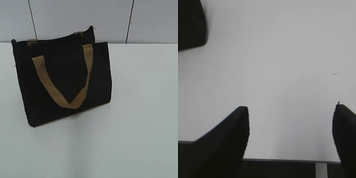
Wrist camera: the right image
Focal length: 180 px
The gripper must shift which way to line up with the bag near [187, 24], left or right? Answer: left
Depth of the bag near [187, 24] from the viewer? Round it. Answer: approx. 16 in
